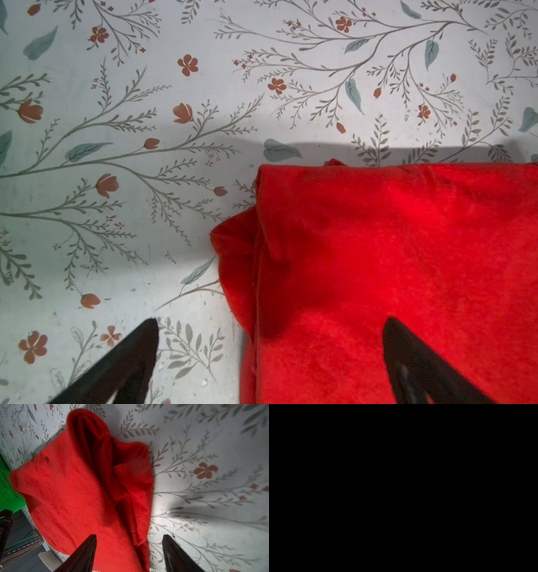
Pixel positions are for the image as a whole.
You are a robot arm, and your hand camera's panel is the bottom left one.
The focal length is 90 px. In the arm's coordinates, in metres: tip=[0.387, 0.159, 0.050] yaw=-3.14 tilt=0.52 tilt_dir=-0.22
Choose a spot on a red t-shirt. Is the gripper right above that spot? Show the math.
Red t-shirt: pixel (73, 491)
Where the gripper would land: (139, 523)
Error right in the image ≈ -0.087 m
Error up in the image ≈ 0.030 m
Image right, in the arm's axes = (cos(yaw), sin(yaw)) = (cos(-3.14), sin(-3.14)) = (-1.000, -0.002)
Image up, in the arm's axes = (-sin(yaw), cos(yaw)) = (0.002, -1.000)
Move = error right * image right + error up * image up = -0.087 * (-1.000, -0.002) + 0.030 * (0.002, -1.000) = (0.087, -0.030) m
Goal = tip + move = (0.387, 0.159) + (0.087, -0.030) = (0.474, 0.129) m
Length of the move = sqrt(0.087^2 + (-0.030)^2) = 0.092 m
Lined up (within 0.02 m)? 0.092 >= 0.02, so no
